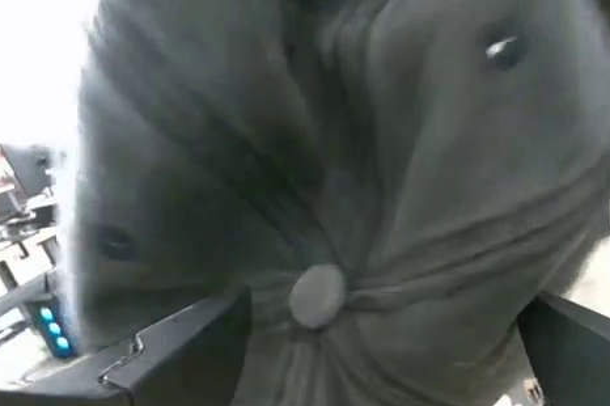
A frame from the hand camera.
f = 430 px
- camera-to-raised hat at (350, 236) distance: 4 inches
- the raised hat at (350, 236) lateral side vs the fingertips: left
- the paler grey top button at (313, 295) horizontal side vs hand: left
